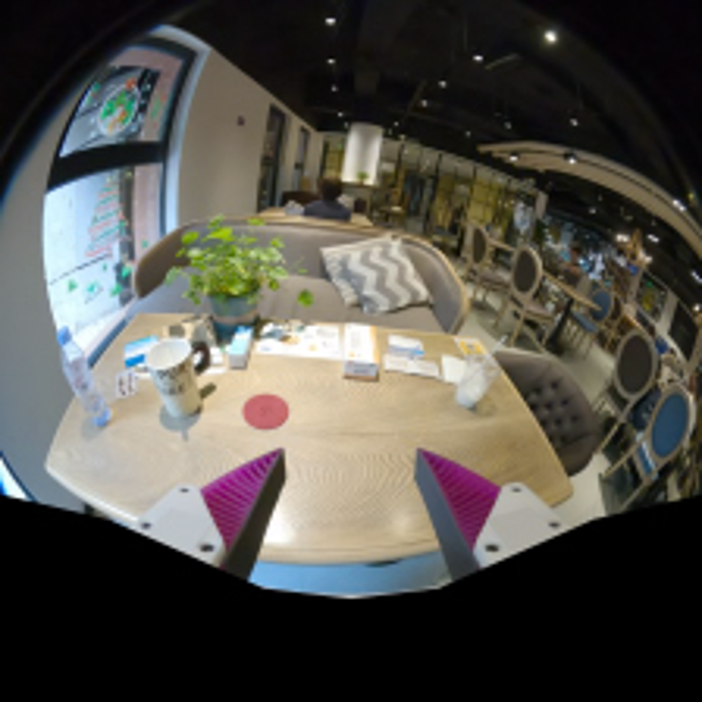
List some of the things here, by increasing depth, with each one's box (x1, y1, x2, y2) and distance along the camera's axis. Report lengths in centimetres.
1. white mug: [144, 338, 210, 417]; 36.6 cm
2. red round coaster: [244, 395, 288, 429]; 49.4 cm
3. clear glass cup: [454, 354, 501, 411]; 54.5 cm
4. green potted plant: [166, 216, 288, 338]; 55.3 cm
5. small white box: [345, 323, 379, 379]; 58.8 cm
6. white paper: [382, 354, 439, 379]; 67.5 cm
7. white paper: [442, 354, 467, 385]; 70.7 cm
8. white paper: [254, 326, 342, 360]; 71.1 cm
9. gray tufted armchair: [495, 351, 602, 476]; 87.0 cm
10. gray sofa: [128, 219, 470, 332]; 134.8 cm
11. gray chevron pillow: [342, 241, 432, 313]; 138.3 cm
12. round back chair: [511, 244, 542, 304]; 211.6 cm
13. white cylindrical lamp: [342, 122, 382, 185]; 395.9 cm

